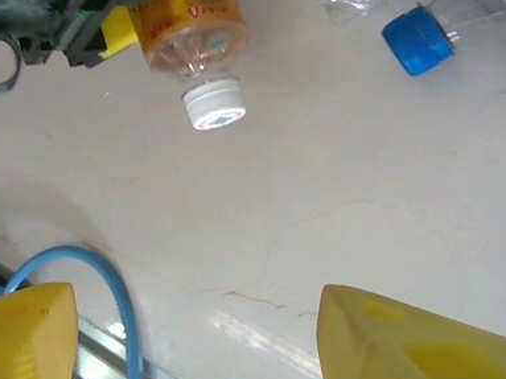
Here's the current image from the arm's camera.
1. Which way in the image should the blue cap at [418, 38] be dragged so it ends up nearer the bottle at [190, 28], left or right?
Left
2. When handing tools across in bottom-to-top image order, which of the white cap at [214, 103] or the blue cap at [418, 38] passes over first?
The white cap
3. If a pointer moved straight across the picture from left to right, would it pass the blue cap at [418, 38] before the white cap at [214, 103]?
No
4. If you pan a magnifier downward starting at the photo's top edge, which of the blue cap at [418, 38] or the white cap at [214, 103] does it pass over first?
The blue cap
